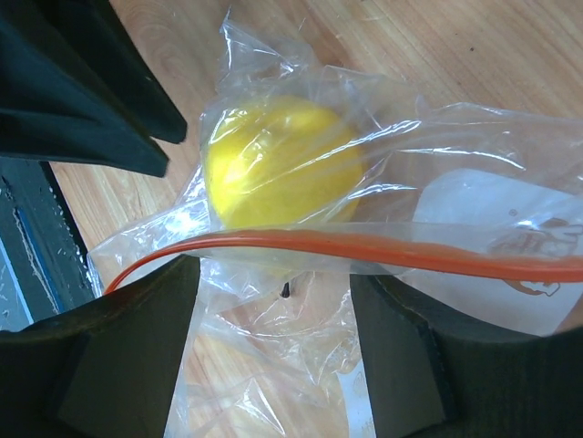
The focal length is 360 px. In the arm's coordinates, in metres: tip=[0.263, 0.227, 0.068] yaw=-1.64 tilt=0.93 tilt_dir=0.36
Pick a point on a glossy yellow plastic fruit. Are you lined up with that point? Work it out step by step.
Glossy yellow plastic fruit: at (282, 161)
Where the gripper would land if it went straight down: (326, 247)
Error right in the picture ≈ 0.000 m
Error up in the picture ≈ 0.043 m
Picture right, in the arm's axes = (cos(yaw), sin(yaw)) = (cos(-1.64), sin(-1.64)) = (-0.069, -0.998)
Picture up, in the arm's axes = (-sin(yaw), cos(yaw)) = (0.998, -0.069)
Move = error right × picture right + error up × picture up = 0.000 × (-0.069, -0.998) + 0.043 × (0.998, -0.069) = (0.043, -0.003) m
Target = tip + move = (0.263, 0.227) + (0.043, -0.003) = (0.306, 0.224) m
Distance to move = √(0.043² + (-0.003)²) = 0.043 m
Lined up (within 0.02 m)? 0.043 ≥ 0.02, so no
